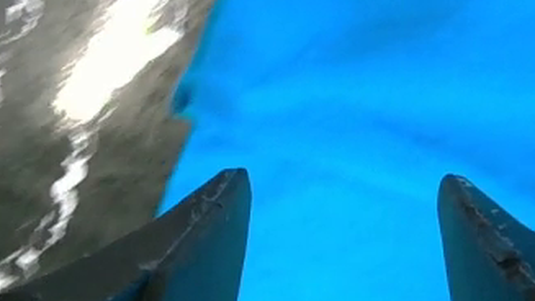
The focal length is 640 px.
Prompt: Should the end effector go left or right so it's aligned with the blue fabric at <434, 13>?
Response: right

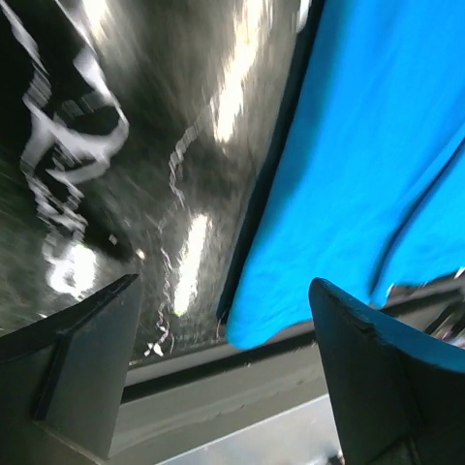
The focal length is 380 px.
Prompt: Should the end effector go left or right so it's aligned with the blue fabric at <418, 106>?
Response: right

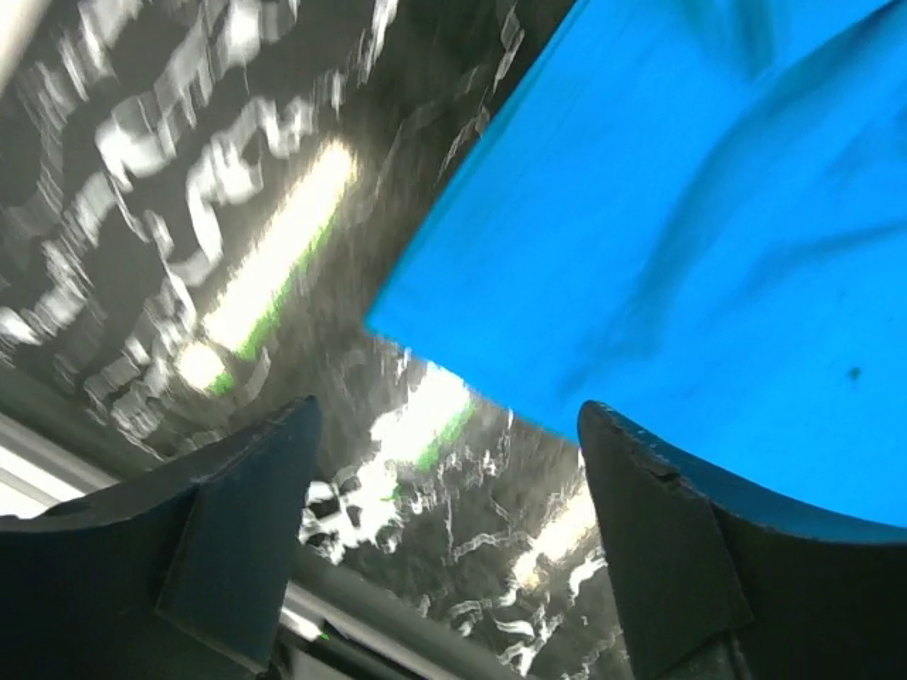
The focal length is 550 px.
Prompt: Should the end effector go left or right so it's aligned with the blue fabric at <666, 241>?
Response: right

